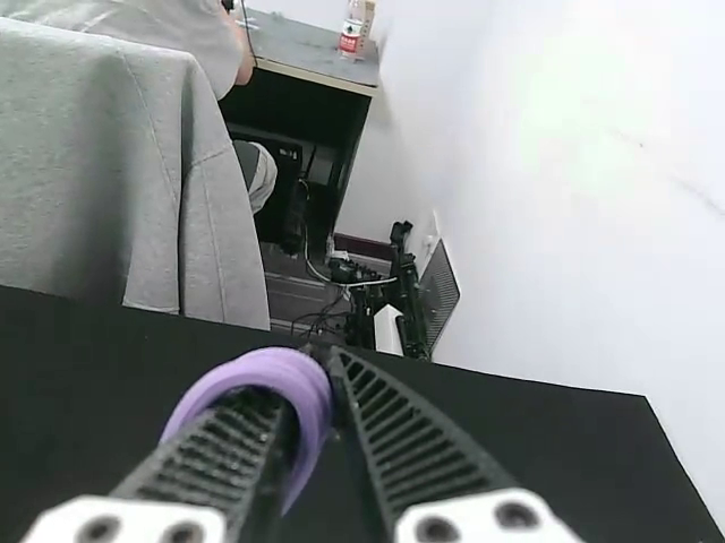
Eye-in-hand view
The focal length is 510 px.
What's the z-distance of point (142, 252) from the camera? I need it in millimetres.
about 654 mm

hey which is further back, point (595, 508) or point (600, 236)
point (600, 236)

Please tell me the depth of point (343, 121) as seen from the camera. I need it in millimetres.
about 1845 mm

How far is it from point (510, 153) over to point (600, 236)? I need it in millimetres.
about 453 mm

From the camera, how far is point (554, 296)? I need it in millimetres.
about 884 mm

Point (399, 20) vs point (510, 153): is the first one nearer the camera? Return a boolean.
false

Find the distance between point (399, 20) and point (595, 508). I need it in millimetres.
about 1517 mm

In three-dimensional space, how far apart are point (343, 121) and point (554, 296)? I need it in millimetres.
about 1183 mm

